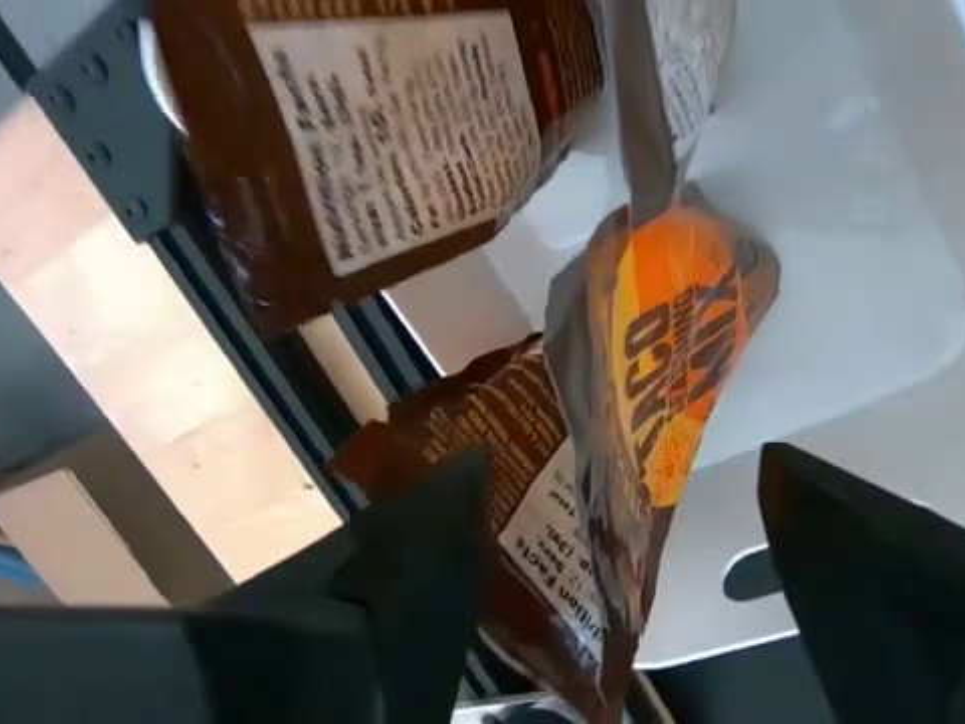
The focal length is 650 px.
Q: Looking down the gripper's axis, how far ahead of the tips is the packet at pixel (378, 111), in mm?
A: The forward distance from the fingertips along the gripper's pointing direction to the packet at pixel (378, 111) is 28 millimeters.
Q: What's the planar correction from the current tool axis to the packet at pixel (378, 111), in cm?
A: To center the packet at pixel (378, 111) on the tool axis, the gripper moves 4.3 centimeters left and 5.9 centimeters up.
